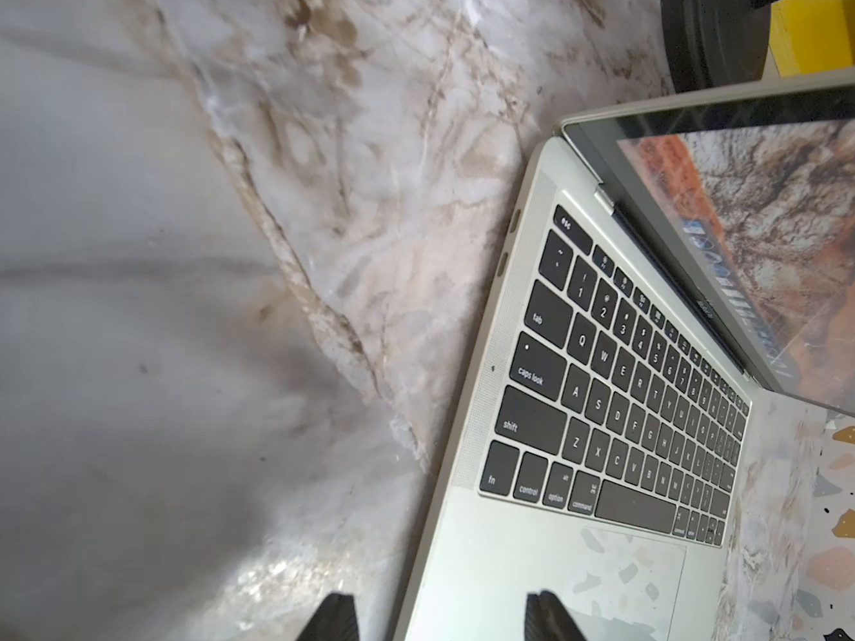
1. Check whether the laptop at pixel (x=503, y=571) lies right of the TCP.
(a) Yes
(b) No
(a) Yes
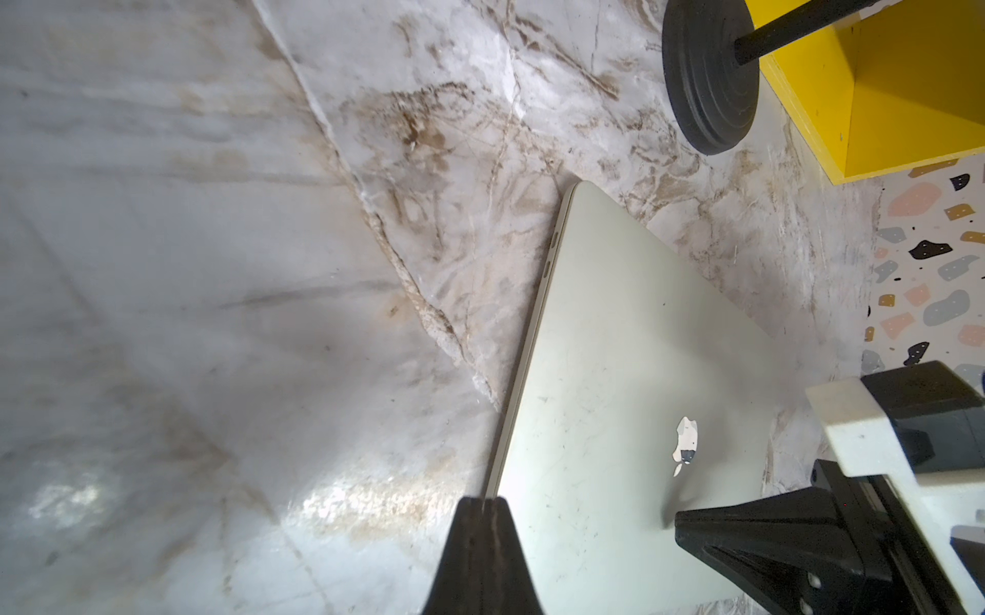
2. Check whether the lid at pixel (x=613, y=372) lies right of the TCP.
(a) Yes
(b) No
(a) Yes
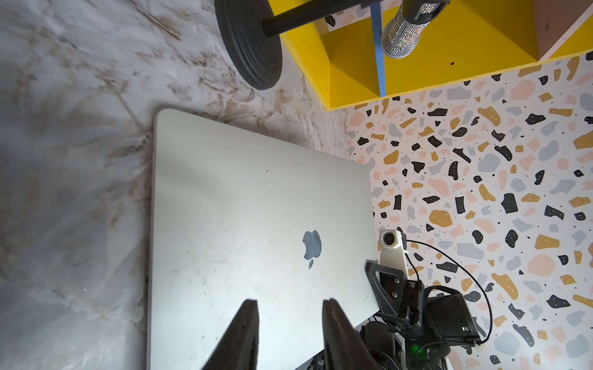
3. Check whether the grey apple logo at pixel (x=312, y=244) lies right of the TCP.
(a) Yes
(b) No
(a) Yes
